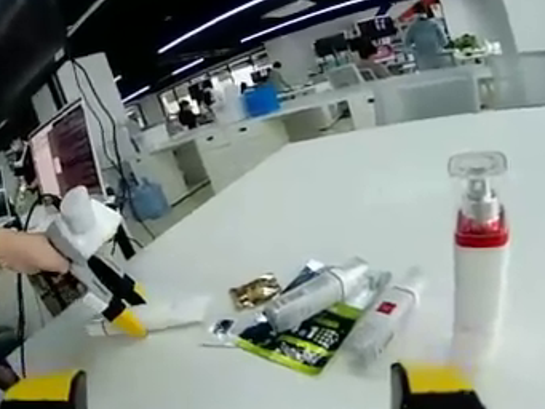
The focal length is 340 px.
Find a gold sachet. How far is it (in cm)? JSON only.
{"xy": [253, 293], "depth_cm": 43.1}
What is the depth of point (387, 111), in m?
1.152
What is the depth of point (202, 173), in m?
4.073
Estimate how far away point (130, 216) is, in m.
3.884
